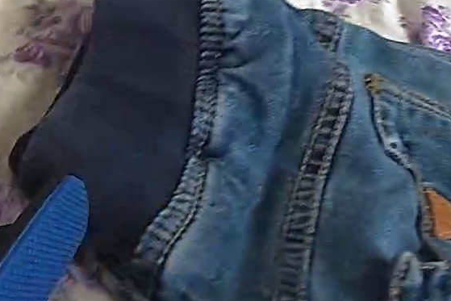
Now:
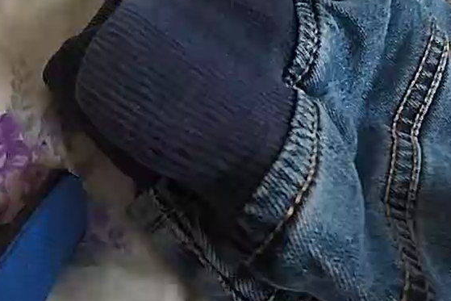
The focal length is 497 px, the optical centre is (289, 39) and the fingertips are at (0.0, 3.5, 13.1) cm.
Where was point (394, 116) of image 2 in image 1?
[302, 159]
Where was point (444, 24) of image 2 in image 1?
[369, 58]
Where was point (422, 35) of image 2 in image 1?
[322, 83]
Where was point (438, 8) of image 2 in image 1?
[362, 43]
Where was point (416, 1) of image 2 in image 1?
[320, 49]
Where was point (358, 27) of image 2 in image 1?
[256, 89]
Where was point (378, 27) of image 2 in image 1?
[276, 84]
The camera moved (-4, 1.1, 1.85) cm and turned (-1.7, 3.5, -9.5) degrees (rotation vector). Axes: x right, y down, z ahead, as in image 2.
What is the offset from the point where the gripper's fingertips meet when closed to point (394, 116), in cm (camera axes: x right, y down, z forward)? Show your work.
Match in image 1: (302, 159)
Lens distortion: small
Corrected for the turn = (302, 159) rotated by (1.7, -3.5, 9.5) degrees = (253, 142)
Disparity in x = 253 − 394 = -141 px
Pixels from centre = 253 − 289 = -36 px
Depth = (focal length × move right − pixels from centre × move ahead) ÷ disparity = (497 × (-4) − (-36) × 1.85) ÷ (-141) = (-1988 − (-66.6)) ÷ (-141) = -1921.4 ÷ (-141) = 13.6 cm
Right of the camera ≈ 3.0 cm
Down from the camera ≈ 2.2 cm
From the fingertips = (right, down, depth) − fingertips = (3.0, 2.2, 13.6) − (0.0, 3.5, 13.1) = (3.0, -1.3, 0.5) cm
Would the fingertips close on that exact spot? maybe
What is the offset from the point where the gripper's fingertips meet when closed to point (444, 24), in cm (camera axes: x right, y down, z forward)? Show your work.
Match in image 1: (369, 58)
Lens distortion: small
Corrected for the turn = (369, 58) rotated by (1.7, -3.5, 9.5) degrees = (335, 54)
Disparity in x = 335 − 444 = -109 px
Pixels from centre = 335 − 289 = 46 px
Depth = (focal length × move right − pixels from centre × move ahead) ÷ disparity = (497 × (-4) − 46 × 1.85) ÷ (-109) = (-1988 − 85.1) ÷ (-109) = -2073.1 ÷ (-109) = 19.0 cm
Right of the camera ≈ 6.2 cm
Down from the camera ≈ -0.6 cm
From the fingertips = (right, down, depth) − fingertips = (6.2, -0.6, 19.0) − (0.0, 3.5, 13.1) = (6.2, -4.1, 5.9) cm
Would the fingertips close on that exact spot? no
